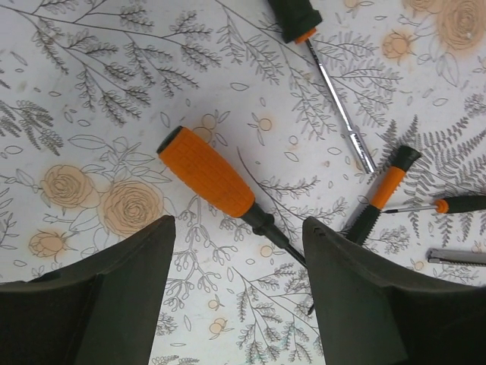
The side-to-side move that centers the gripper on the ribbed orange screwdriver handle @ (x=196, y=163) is 0.023 m to the left.
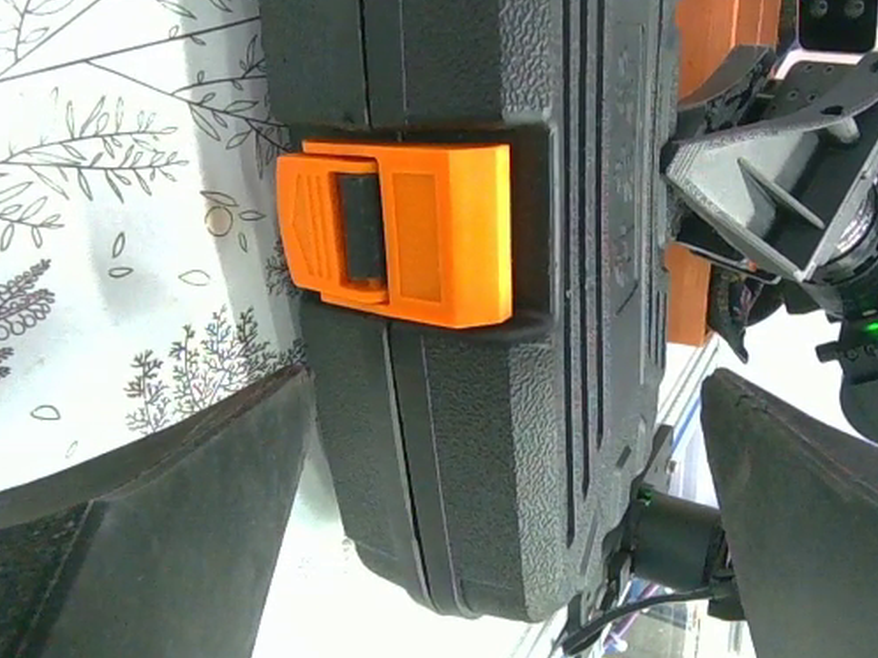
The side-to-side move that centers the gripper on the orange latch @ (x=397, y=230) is 0.022 m to the left.
